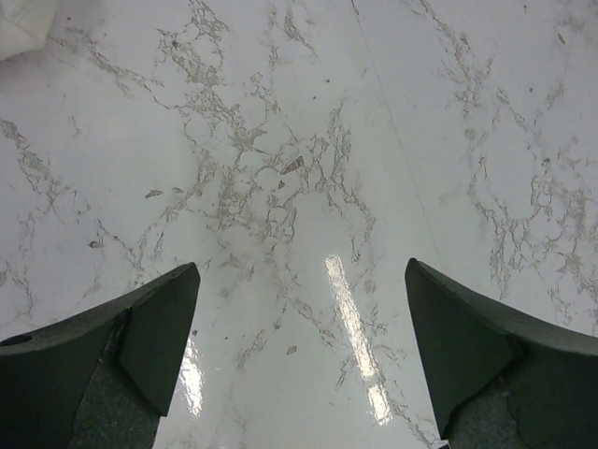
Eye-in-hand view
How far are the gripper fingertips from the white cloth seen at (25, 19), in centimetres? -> around 26.8cm
